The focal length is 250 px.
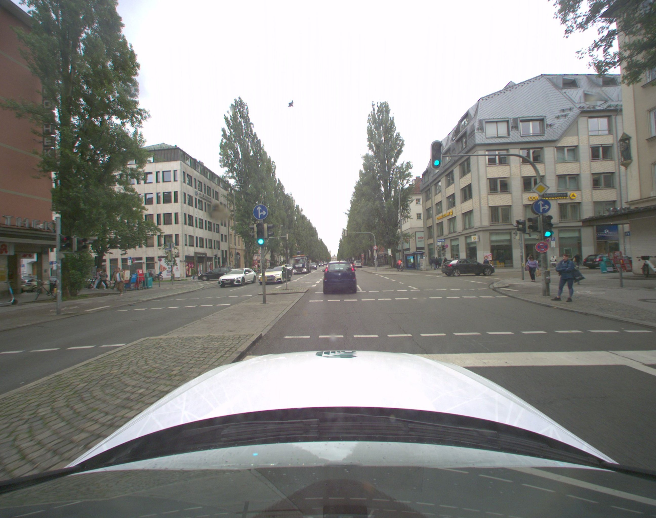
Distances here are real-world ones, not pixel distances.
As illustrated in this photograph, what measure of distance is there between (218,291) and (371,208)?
30790 millimetres

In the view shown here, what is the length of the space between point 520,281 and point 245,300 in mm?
16261

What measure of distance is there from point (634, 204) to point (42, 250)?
3818cm

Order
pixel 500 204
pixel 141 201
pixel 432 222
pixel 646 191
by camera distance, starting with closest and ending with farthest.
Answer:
pixel 646 191, pixel 141 201, pixel 500 204, pixel 432 222

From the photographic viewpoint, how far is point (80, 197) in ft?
44.2

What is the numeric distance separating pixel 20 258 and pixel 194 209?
25317 millimetres

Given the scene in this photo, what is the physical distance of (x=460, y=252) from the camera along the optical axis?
34467 mm

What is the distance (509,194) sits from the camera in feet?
95.1

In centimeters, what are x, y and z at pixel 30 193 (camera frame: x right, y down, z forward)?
(-2048, -429, 1665)

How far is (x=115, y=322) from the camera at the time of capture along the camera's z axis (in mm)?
7682

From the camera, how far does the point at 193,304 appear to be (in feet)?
36.0

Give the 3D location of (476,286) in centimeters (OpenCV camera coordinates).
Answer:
(816, 162, 1390)

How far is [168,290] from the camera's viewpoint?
1842 cm

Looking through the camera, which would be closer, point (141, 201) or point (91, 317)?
point (91, 317)

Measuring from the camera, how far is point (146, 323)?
23.8 ft

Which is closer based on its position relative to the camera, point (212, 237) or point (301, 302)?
point (301, 302)

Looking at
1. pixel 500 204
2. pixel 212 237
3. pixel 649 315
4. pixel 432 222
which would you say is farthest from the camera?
pixel 212 237

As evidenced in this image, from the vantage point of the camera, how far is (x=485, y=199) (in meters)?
28.9

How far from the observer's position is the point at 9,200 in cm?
1556

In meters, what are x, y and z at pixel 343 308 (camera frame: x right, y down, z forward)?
(0.36, 1.70, 8.22)

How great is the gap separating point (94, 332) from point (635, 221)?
996 inches

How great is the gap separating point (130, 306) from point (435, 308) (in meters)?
13.2

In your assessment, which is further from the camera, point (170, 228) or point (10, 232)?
point (170, 228)
